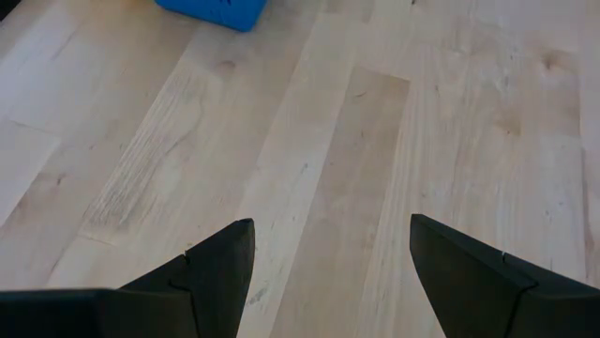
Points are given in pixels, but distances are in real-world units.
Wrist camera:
The estimated distance from the point at x=413, y=76 to the point at x=563, y=113 is 124 millimeters.
Of the point at x=265, y=197 and the point at x=413, y=76, the more distant from the viewpoint is the point at x=413, y=76.
The estimated distance from the point at x=581, y=154 to the point at x=501, y=244 is 106 millimeters.
The z-distance from the camera to the point at x=486, y=82 is 254 millimeters.
The real-world distance between the point at x=118, y=91 and the point at x=486, y=82 is approximately 299 millimeters.
The distance between the lens and the point at x=501, y=244 is 203 millimeters.
In camera coordinates, the point at x=563, y=113 has a depth of 245 millimeters.
The distance between the lens and the point at x=581, y=154 is 231 millimeters.
